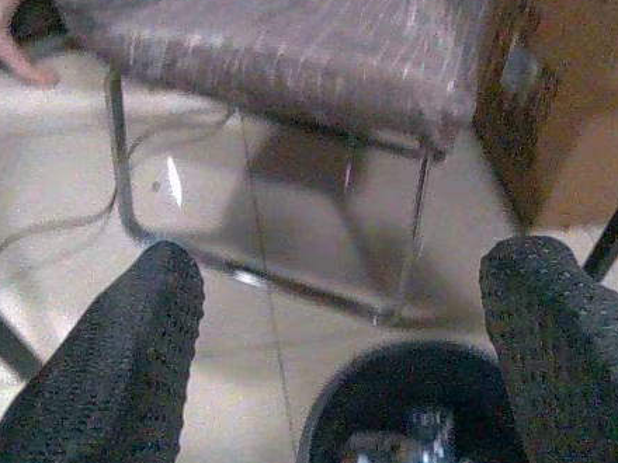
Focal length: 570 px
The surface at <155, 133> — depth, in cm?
About 108.6 centimeters
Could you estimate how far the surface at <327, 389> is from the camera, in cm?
About 51.7 centimeters
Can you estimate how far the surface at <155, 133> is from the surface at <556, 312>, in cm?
About 107.8 centimeters
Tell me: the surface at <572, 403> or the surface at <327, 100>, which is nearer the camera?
The surface at <572, 403>
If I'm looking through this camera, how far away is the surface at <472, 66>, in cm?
About 58.0 centimeters
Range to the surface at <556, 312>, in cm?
About 7.8 centimeters
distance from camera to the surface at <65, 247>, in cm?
About 91.7 centimeters
